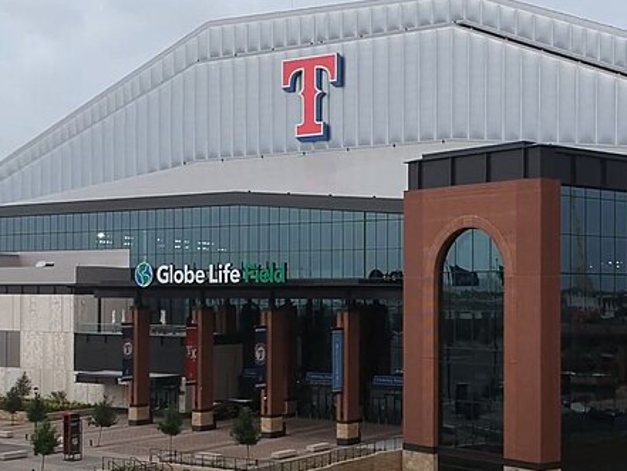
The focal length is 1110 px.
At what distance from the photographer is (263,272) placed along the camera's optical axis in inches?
2588

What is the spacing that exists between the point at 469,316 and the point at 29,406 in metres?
36.7

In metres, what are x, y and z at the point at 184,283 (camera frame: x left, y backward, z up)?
(7.96, -69.03, -2.99)

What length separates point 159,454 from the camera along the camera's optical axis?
197ft

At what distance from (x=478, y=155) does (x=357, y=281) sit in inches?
758

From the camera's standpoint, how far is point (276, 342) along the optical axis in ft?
219

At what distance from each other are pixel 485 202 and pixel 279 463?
51.6 ft

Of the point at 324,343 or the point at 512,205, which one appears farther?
the point at 324,343

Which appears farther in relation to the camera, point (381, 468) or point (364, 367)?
point (364, 367)

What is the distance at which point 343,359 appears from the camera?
62444 mm

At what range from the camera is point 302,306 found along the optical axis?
249 ft

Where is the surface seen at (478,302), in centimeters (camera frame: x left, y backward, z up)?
(-722, -4824, -293)

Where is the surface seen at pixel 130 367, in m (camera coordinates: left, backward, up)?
(11.75, -71.97, -8.50)

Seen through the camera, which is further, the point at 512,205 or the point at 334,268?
the point at 334,268

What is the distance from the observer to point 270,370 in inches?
2599

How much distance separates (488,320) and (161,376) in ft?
118

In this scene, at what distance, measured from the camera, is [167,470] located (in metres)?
53.3

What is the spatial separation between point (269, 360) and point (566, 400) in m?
23.9

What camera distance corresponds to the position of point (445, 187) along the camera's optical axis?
49.4 meters

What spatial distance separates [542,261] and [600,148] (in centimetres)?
3316

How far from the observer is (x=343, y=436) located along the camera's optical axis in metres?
61.7
